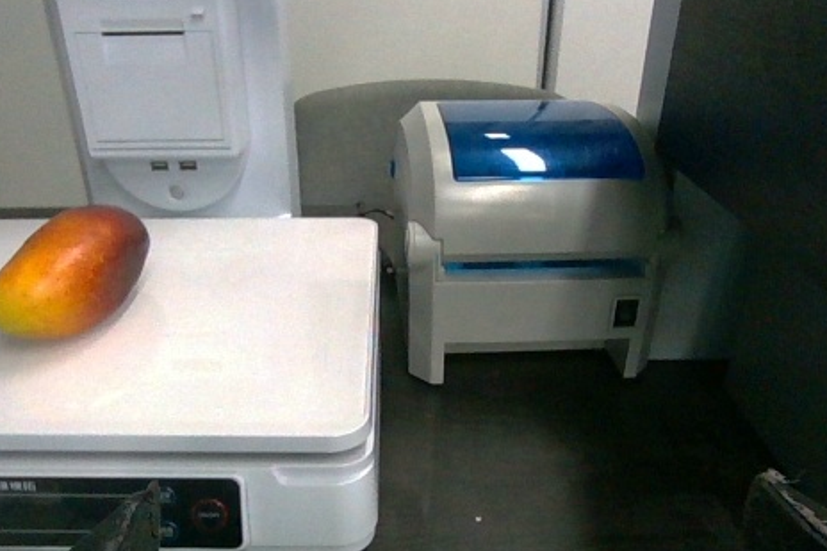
the mango @ (68, 273) width across:
0.059 metres
